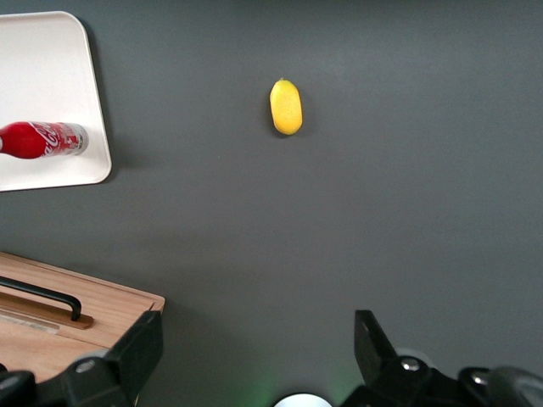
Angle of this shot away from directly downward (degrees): 12
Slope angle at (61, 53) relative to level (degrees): 0
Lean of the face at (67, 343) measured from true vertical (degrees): 1
